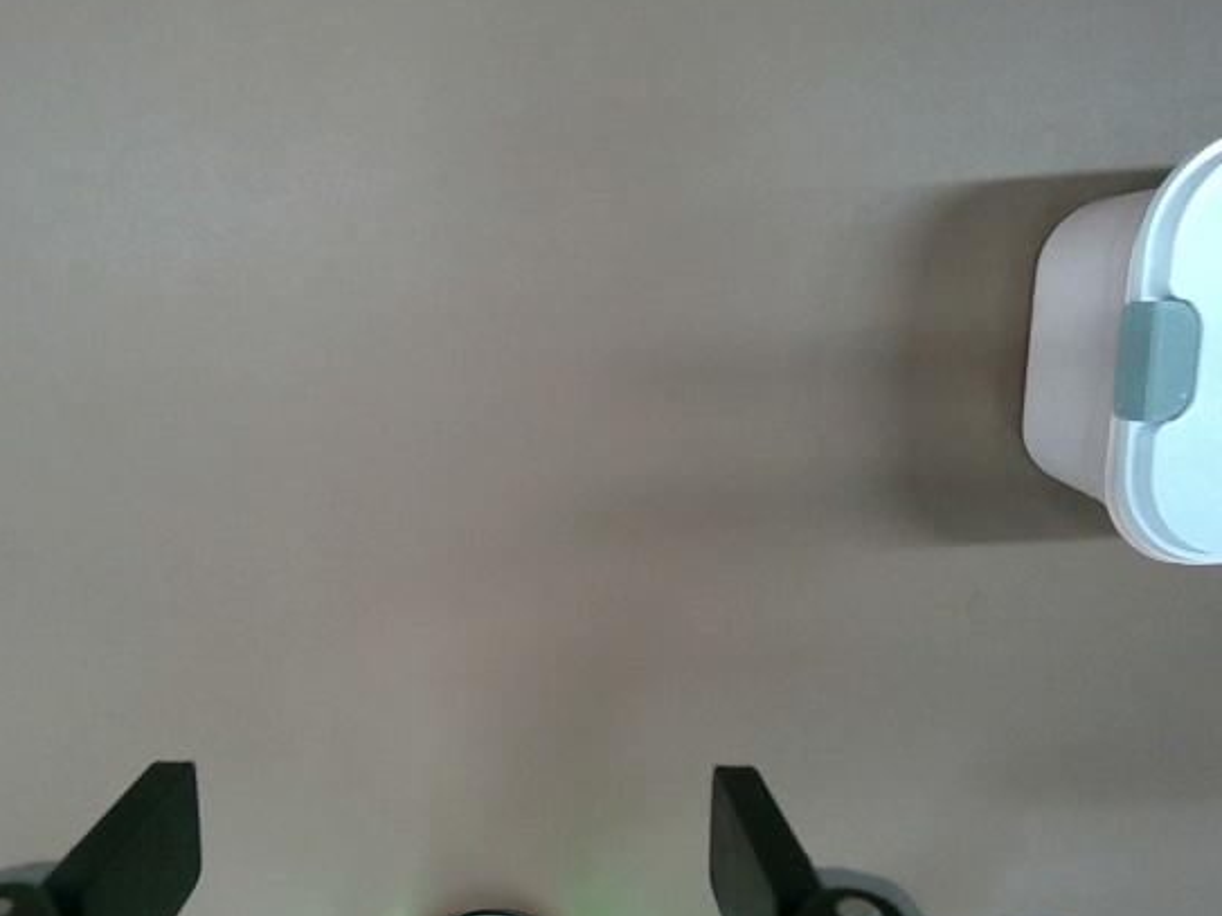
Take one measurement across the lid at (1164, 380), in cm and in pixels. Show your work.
True size ≈ 20.8 cm
Edges: (1164, 183), (1164, 559)
Size in pixels = 559 − 183 = 376 px
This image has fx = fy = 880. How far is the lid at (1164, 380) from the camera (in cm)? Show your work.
Depth = focal length × true size / size in pixels = 880 × 20.8 / 376 = 48.7 cm
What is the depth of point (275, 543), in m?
0.650
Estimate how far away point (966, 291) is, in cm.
61.2
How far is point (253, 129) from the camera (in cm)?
57.8
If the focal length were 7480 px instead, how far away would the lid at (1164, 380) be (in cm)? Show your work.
Depth = focal length × true size / size in pixels = 7480 × 20.8 / 376 = 413.8 cm
